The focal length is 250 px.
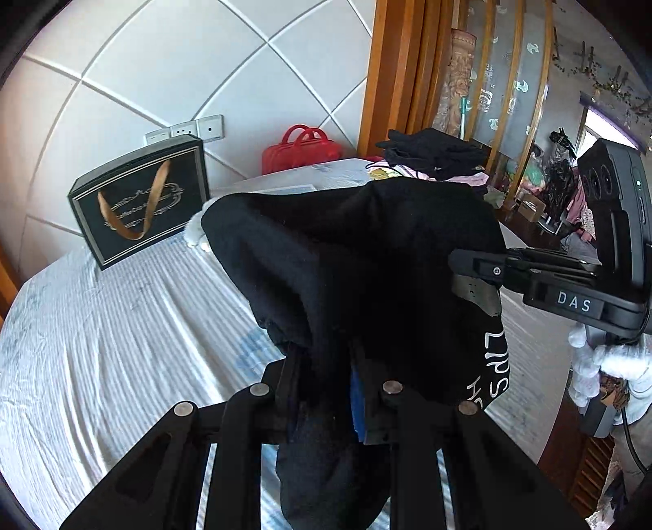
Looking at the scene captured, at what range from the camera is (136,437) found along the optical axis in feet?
0.62

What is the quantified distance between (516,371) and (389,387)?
37.4 centimetres

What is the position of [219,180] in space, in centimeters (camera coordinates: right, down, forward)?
(-35.8, -33.9, 77.4)

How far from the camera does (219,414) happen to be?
2.56 inches

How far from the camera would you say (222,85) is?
562 mm

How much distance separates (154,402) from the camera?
0.748 ft

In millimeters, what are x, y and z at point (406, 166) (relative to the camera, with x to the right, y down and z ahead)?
(194, -260, 525)

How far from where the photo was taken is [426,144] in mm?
517

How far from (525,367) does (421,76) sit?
4.009ft

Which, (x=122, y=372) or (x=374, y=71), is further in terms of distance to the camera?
(x=374, y=71)

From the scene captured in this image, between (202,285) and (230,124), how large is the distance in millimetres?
603

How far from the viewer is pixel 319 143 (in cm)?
78.1

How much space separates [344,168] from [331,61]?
18.54 inches

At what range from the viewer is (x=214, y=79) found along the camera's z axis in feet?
1.75

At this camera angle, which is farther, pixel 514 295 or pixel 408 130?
pixel 408 130

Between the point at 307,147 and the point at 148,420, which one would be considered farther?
the point at 307,147

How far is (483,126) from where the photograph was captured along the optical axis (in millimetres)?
1302

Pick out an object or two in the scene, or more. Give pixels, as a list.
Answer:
- bed [102, 347]
- black garment [359, 261]
